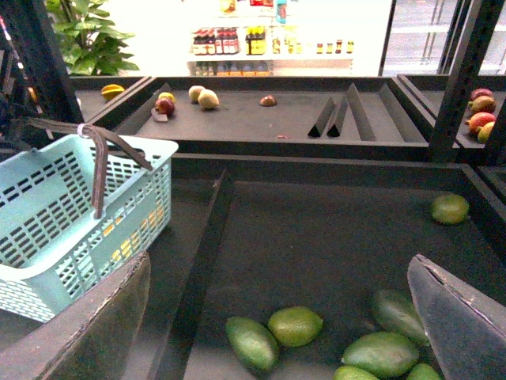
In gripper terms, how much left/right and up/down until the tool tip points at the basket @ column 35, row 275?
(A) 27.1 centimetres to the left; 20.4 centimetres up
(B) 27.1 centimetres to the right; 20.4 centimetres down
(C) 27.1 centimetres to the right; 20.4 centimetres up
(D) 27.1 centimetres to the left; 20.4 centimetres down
D

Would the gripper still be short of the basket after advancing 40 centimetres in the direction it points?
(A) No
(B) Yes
A

